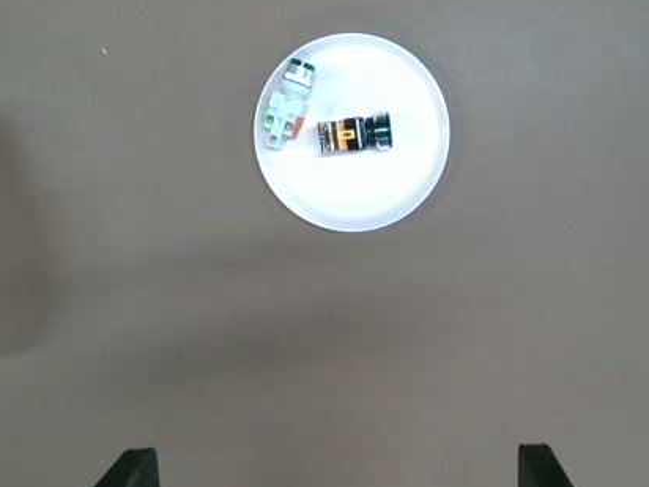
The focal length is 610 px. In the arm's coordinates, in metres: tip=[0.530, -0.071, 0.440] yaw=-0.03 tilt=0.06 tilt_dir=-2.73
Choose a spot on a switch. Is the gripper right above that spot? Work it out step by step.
Switch: at (353, 136)
Spot straight below the gripper: (387, 232)
Error right in the image ≈ -0.030 m
Error up in the image ≈ 0.094 m
Image right, in the arm's axes = (cos(yaw), sin(yaw)) = (cos(-0.03), sin(-0.03)) = (1.000, -0.030)
Image up, in the arm's axes = (-sin(yaw), cos(yaw)) = (0.030, 1.000)
Move = error right × image right + error up × image up = -0.030 × (1.000, -0.030) + 0.094 × (0.030, 1.000) = (-0.027, 0.095) m
New position = tip + move = (0.530, -0.071) + (-0.027, 0.095) = (0.503, 0.024) m
Length of the move = √((-0.027)² + 0.095²) = 0.099 m
Lined up (within 0.02 m)? 0.099 ≥ 0.02, so no
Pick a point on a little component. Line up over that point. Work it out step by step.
Little component: at (289, 107)
Spot straight below the gripper: (387, 232)
Error right in the image ≈ -0.088 m
Error up in the image ≈ 0.119 m
Image right, in the arm's axes = (cos(yaw), sin(yaw)) = (cos(-0.03), sin(-0.03)) = (1.000, -0.030)
Image up, in the arm's axes = (-sin(yaw), cos(yaw)) = (0.030, 1.000)
Move = error right × image right + error up × image up = -0.088 × (1.000, -0.030) + 0.119 × (0.030, 1.000) = (-0.084, 0.122) m
New position = tip + move = (0.530, -0.071) + (-0.084, 0.122) = (0.446, 0.051) m
Length of the move = √((-0.084)² + 0.122²) = 0.148 m
Lined up before the move (within 0.02 m)? 0.148 ≥ 0.02, so no
